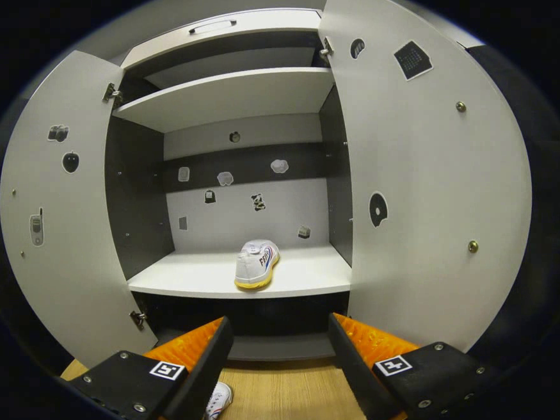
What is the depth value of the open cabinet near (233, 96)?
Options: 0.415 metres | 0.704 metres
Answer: 0.415 metres
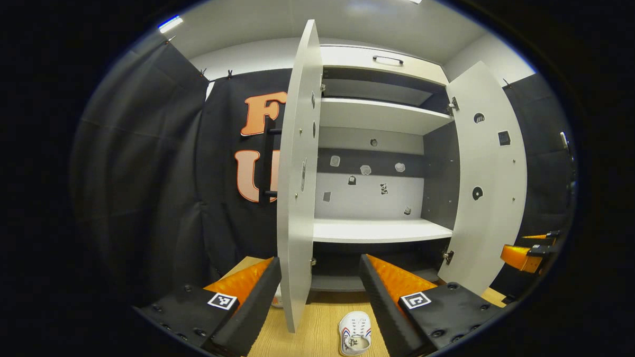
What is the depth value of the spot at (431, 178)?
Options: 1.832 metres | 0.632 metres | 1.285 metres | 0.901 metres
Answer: 0.632 metres
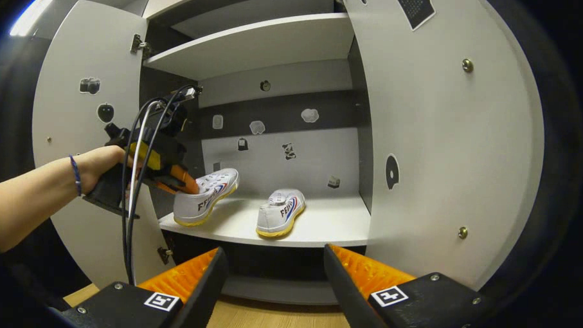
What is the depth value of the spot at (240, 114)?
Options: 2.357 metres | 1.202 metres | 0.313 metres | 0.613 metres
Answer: 0.613 metres
